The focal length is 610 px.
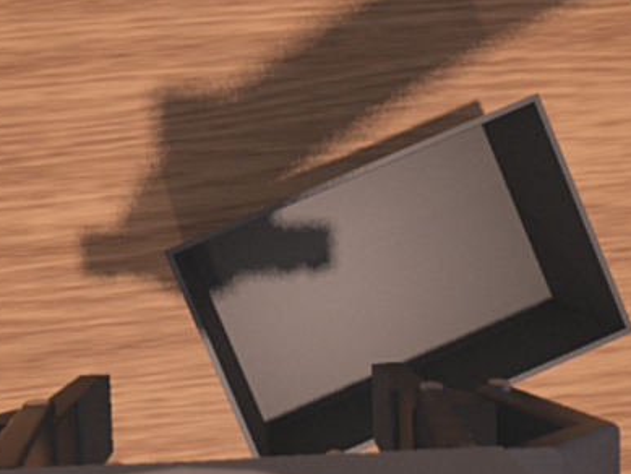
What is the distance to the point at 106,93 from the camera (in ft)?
1.248

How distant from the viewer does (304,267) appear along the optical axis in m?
0.391

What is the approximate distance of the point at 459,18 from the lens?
1.308 feet

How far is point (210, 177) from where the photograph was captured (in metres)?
0.387

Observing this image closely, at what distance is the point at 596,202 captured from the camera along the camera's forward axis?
410 millimetres

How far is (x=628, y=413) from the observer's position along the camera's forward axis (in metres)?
0.415

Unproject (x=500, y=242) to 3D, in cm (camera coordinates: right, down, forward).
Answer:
(11.9, 0.4, 40.2)

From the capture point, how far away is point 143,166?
38.4cm

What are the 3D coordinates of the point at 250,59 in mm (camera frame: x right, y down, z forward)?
(-42, -113, 388)

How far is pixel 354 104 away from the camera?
0.394 m

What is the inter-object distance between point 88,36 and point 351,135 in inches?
6.99
